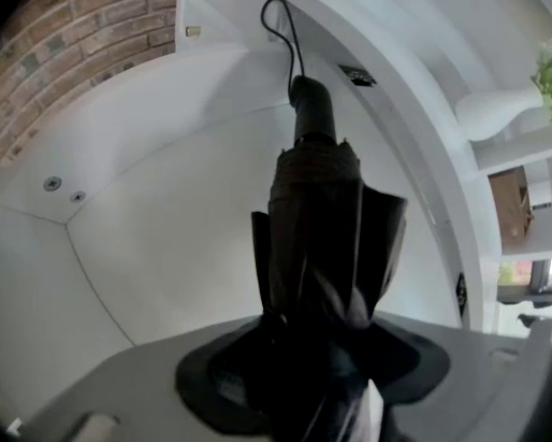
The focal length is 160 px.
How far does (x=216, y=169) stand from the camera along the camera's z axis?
0.154 meters

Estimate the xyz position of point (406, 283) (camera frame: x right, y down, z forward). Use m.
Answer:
(0.189, 0.091, 0.178)

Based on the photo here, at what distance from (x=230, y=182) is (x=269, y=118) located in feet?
0.279

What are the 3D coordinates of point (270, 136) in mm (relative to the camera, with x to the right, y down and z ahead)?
(-8, -92, 167)

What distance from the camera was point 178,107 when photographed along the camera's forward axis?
0.117m

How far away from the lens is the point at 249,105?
15.7cm

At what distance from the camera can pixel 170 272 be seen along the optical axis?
0.135 meters

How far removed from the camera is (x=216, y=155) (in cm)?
15.5

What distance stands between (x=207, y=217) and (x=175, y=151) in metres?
0.075

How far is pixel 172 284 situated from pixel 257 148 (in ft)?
0.506

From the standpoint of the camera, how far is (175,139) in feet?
0.476

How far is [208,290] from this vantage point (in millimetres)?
142

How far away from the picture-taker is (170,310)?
0.433 feet

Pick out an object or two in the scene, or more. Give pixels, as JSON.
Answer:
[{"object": "folded black umbrella", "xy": [322, 242]}]

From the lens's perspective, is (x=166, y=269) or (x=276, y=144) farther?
(x=276, y=144)

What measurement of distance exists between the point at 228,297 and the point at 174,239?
0.072m
